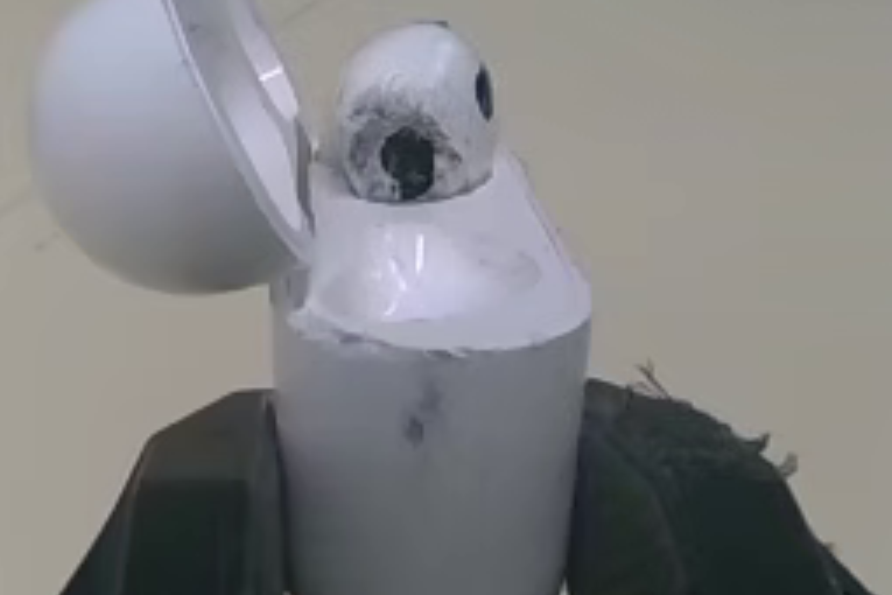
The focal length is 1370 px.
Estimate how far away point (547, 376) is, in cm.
8.0
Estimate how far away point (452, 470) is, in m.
0.080
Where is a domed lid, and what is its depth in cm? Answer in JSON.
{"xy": [155, 117], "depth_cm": 7.8}
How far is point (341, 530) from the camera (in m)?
0.084
